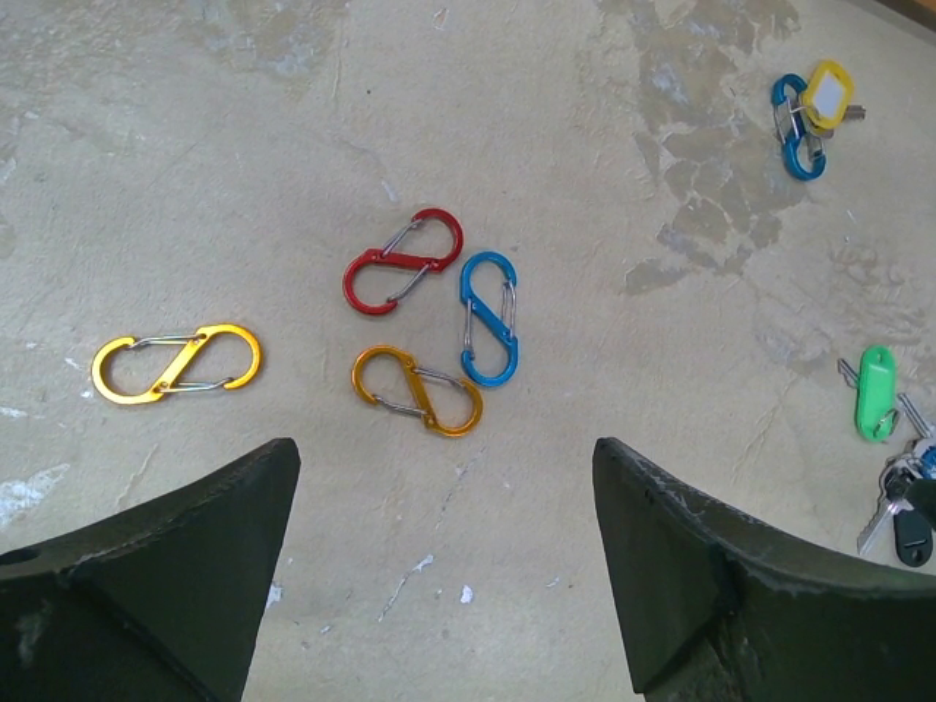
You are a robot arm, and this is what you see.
Should an alarm that triggers when the green tag near [875, 416] is left of the gripper in the camera view stay silent? -> Yes
To line the red clip up vertically with the green tag near [875, 416] in the picture, must the red clip slide to the right? -> Yes
